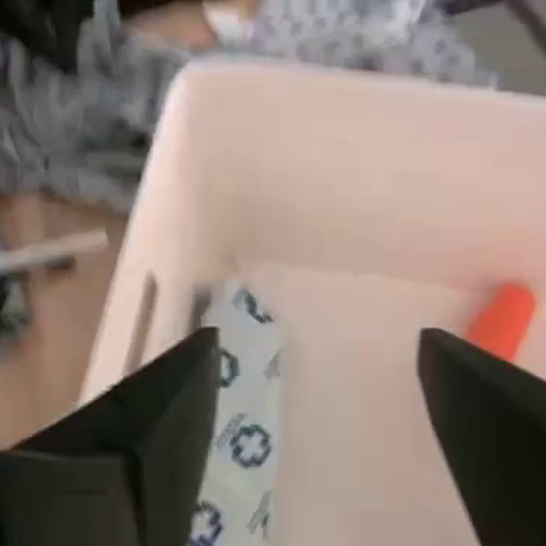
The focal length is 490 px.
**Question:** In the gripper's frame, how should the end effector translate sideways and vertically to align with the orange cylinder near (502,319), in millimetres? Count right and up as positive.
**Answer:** [165, -119]

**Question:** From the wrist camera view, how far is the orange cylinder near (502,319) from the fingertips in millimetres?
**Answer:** 336

